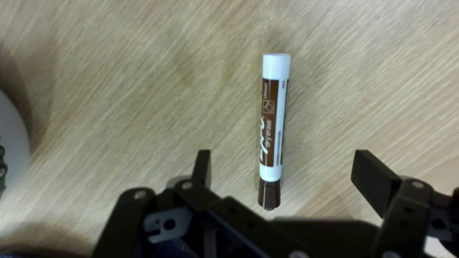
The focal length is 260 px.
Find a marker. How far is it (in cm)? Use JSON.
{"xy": [276, 60], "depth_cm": 16.4}
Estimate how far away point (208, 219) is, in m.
0.093
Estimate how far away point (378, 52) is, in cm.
18.1
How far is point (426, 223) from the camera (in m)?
0.086
